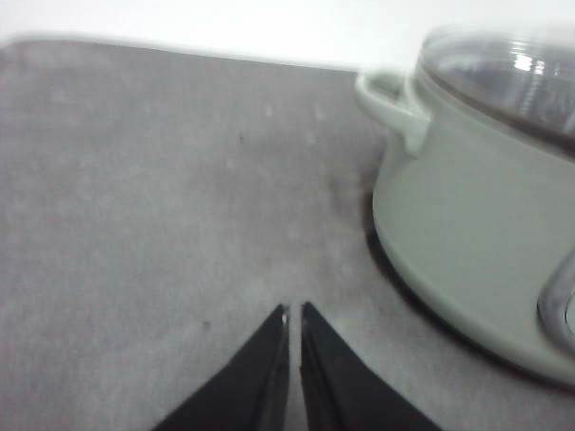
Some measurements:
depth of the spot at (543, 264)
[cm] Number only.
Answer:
19.7
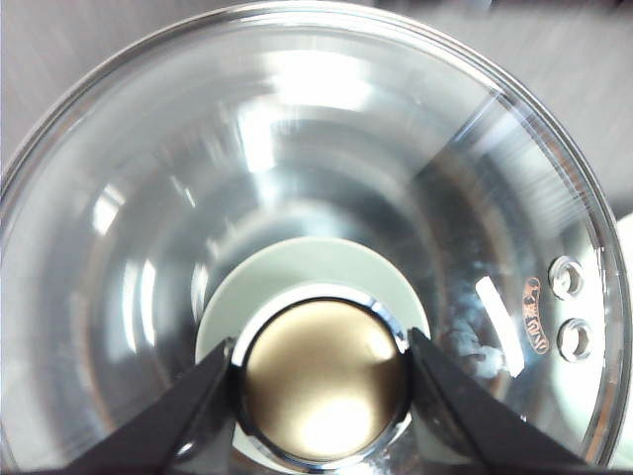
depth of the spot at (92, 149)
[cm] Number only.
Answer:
17.8
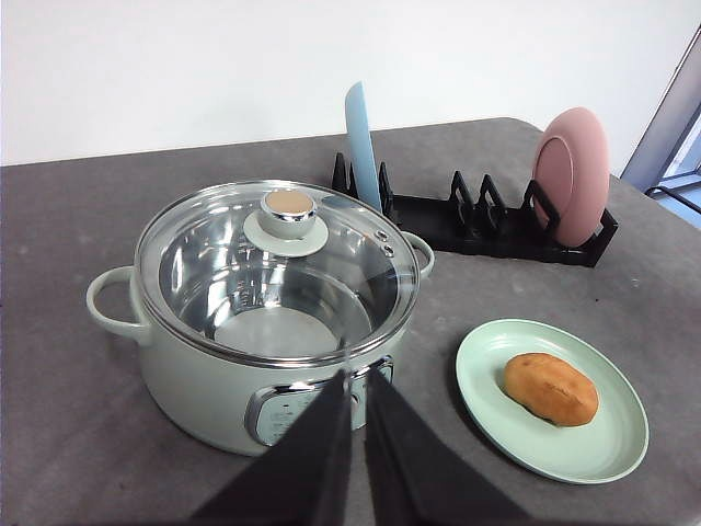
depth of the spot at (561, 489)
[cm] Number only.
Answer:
46.7
